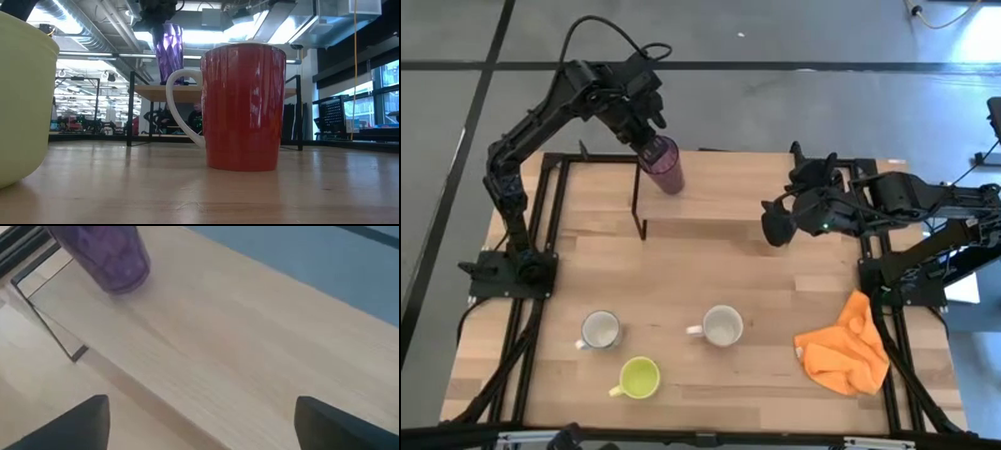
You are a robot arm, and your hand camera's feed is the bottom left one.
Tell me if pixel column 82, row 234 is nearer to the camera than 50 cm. yes
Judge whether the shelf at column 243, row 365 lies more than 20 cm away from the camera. yes
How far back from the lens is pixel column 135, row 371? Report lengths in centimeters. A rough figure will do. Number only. 34
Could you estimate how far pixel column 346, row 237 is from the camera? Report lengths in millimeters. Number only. 1735
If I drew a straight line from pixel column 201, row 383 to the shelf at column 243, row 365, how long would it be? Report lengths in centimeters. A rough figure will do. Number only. 4
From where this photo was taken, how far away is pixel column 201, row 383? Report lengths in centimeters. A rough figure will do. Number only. 33
